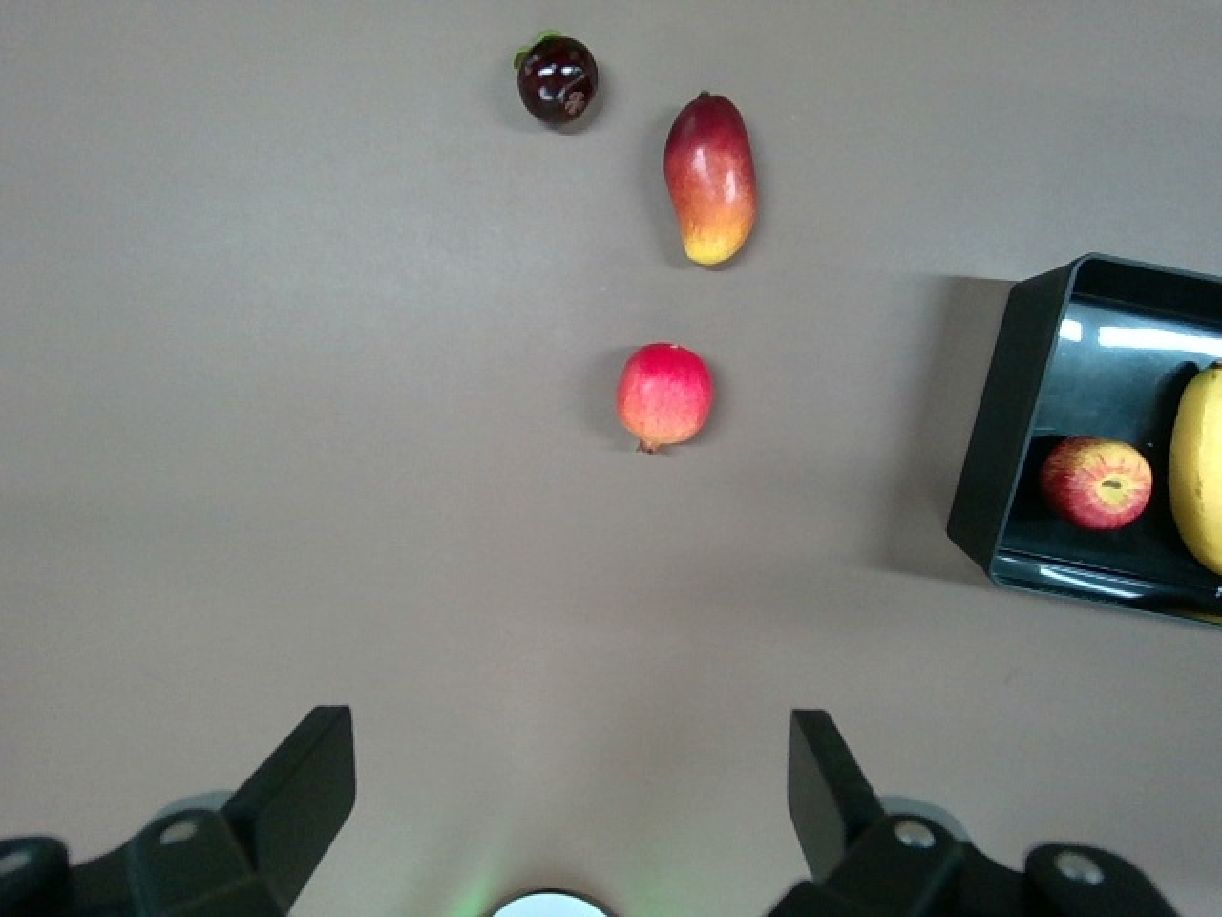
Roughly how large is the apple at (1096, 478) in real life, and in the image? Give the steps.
Actual size ~ 7.1 cm
Endpoints: (1096, 438), (1096, 530)
Size in the image = 530 - 438 = 92 px
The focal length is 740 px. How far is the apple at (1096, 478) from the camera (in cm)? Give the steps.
Distance from the camera = focal length * actual size / size in the image = 740 * 7.1 / 92 = 57.1 cm
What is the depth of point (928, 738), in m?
0.67
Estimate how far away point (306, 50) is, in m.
0.58
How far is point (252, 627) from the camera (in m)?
0.67
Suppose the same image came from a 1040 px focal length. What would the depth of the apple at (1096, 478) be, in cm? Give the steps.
Distance from the camera = focal length * actual size / size in the image = 1040 * 7.1 / 92 = 80.3 cm
